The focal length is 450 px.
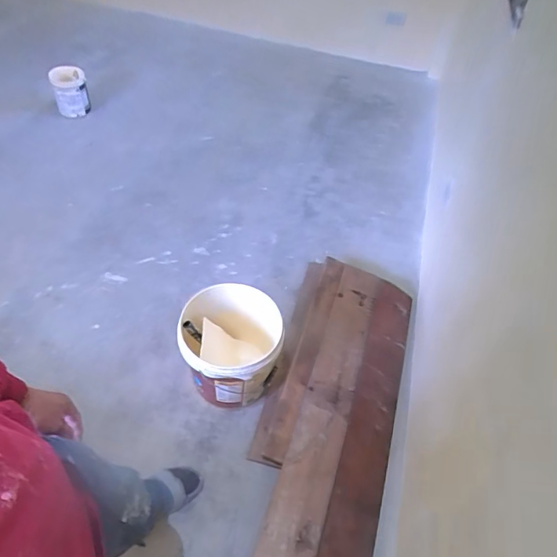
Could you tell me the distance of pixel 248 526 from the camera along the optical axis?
4.051 feet

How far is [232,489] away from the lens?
129.6 cm

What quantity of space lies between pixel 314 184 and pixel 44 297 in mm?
1369

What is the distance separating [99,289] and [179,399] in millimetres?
595

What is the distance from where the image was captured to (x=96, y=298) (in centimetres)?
173.9

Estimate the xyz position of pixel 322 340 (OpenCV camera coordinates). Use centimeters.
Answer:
(14.9, 21.3, 154.9)

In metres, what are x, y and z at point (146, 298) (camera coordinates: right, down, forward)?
(-0.500, 0.076, 1.712)

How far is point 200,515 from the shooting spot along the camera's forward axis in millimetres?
1261

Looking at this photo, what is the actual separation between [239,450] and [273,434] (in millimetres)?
114

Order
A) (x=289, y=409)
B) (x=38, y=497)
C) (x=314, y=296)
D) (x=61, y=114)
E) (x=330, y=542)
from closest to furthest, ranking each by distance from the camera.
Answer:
(x=38, y=497)
(x=330, y=542)
(x=289, y=409)
(x=314, y=296)
(x=61, y=114)

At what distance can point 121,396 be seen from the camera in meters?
1.47

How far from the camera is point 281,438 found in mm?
1349

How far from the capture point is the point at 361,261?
6.499ft

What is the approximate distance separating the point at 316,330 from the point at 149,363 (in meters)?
0.58

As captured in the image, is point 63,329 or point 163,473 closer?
point 163,473

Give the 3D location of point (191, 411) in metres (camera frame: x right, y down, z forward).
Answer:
(-0.277, 0.425, 1.445)

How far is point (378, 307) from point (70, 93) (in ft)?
6.09

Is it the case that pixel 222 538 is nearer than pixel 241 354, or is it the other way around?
pixel 222 538

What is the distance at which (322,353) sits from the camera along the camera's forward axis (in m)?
1.52

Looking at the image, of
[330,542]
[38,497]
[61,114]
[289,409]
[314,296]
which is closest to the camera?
[38,497]

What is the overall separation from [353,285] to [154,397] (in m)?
0.84

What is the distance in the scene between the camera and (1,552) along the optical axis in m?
0.26

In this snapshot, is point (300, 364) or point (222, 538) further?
point (300, 364)
